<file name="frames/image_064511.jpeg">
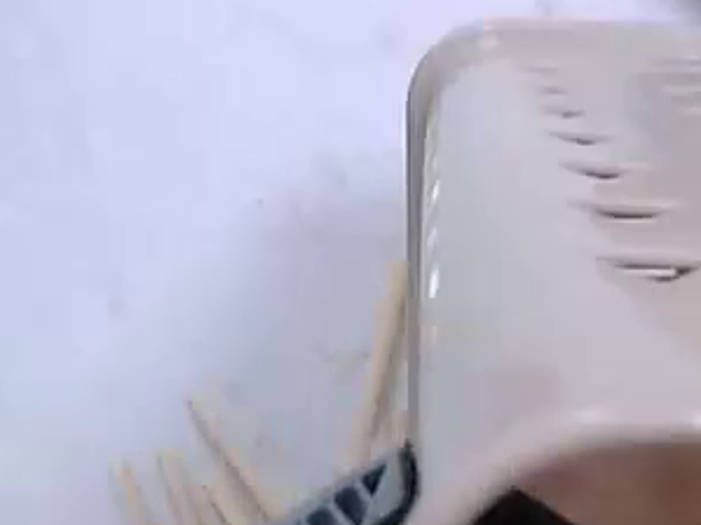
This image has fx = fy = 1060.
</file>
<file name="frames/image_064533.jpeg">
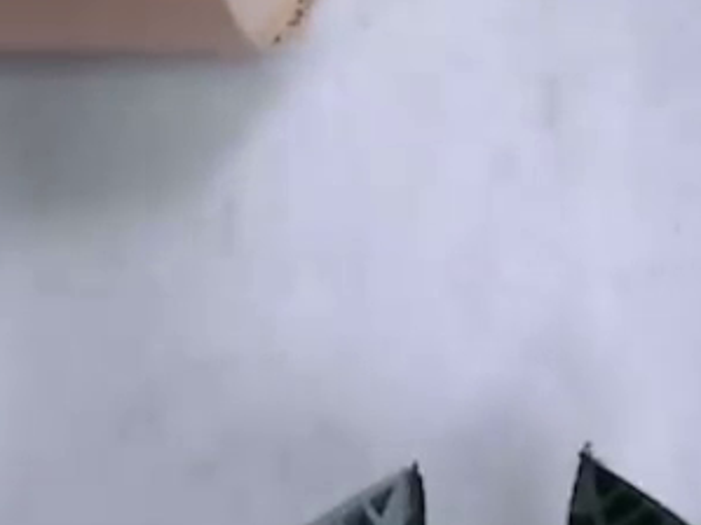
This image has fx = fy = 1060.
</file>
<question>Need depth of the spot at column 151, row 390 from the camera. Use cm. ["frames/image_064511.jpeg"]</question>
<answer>About 32.9 centimetres.</answer>
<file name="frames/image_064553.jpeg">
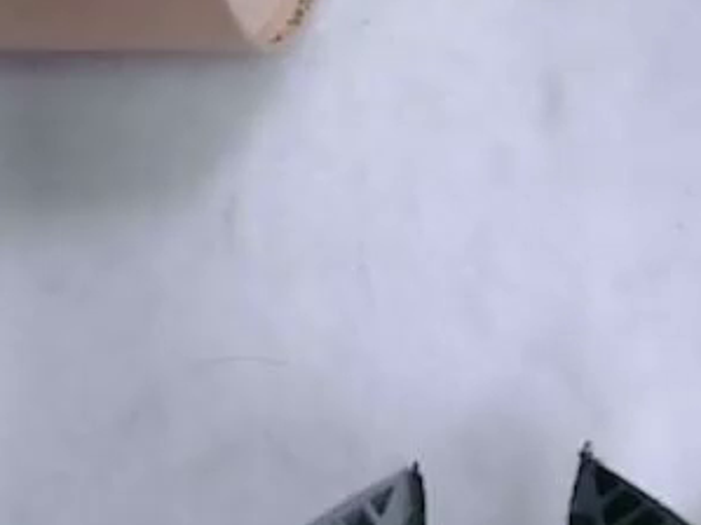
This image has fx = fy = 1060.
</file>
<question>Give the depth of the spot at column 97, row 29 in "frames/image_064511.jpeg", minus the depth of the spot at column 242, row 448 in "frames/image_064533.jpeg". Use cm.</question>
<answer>18.8 centimetres.</answer>
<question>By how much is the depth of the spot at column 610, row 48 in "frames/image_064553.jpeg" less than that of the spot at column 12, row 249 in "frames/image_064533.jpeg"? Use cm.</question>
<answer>3.0 centimetres.</answer>
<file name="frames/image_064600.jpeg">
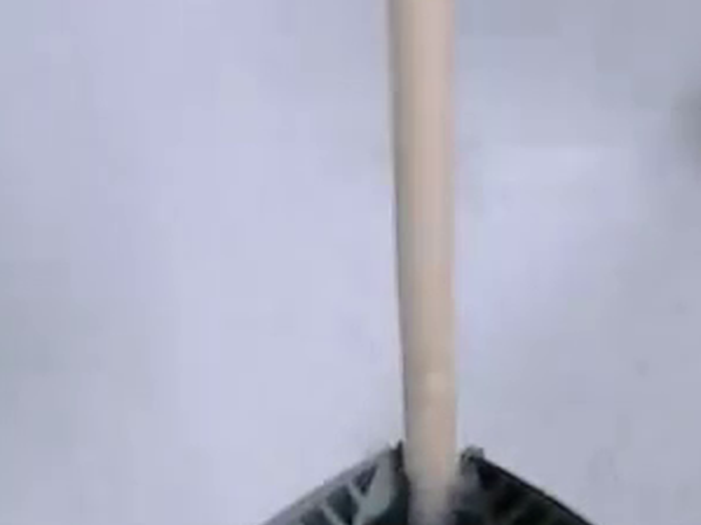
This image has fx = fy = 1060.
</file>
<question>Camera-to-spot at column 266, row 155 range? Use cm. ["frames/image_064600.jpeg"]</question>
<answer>About 29.1 centimetres.</answer>
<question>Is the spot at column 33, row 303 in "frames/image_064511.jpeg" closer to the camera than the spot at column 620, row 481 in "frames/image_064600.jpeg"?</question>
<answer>No.</answer>
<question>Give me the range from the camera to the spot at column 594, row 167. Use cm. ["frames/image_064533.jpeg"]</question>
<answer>About 15.5 centimetres.</answer>
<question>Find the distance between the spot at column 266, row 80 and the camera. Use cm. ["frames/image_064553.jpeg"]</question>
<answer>About 17.4 centimetres.</answer>
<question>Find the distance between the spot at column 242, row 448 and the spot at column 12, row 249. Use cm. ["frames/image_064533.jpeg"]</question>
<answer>About 5.5 centimetres.</answer>
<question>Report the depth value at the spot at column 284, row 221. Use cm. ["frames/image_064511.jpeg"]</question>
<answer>About 32.6 centimetres.</answer>
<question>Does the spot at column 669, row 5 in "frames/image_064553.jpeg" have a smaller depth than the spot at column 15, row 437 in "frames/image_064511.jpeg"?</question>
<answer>Yes.</answer>
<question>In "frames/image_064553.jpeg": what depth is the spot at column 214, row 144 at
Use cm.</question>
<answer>About 17.7 centimetres.</answer>
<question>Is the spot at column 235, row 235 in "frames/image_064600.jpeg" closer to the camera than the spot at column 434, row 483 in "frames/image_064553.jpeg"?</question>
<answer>No.</answer>
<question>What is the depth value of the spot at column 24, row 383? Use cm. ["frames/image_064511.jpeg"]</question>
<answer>About 34.1 centimetres.</answer>
